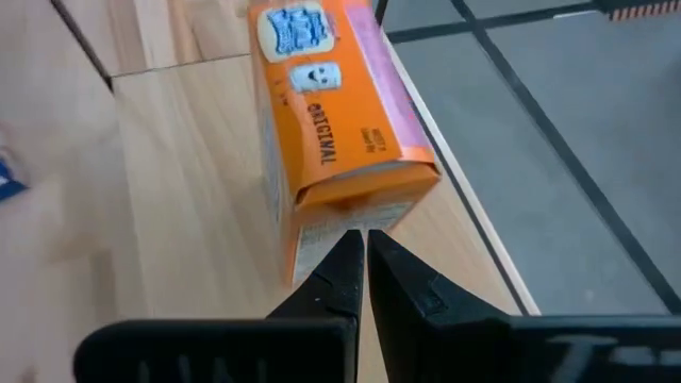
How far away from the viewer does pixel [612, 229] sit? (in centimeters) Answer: 125.0 cm.
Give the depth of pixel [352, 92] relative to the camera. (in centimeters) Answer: 9.7 cm.
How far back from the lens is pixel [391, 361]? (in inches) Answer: 3.1 in.
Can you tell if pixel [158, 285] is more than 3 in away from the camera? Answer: Yes.
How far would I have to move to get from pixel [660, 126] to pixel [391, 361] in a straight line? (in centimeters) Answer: 199.9 cm.
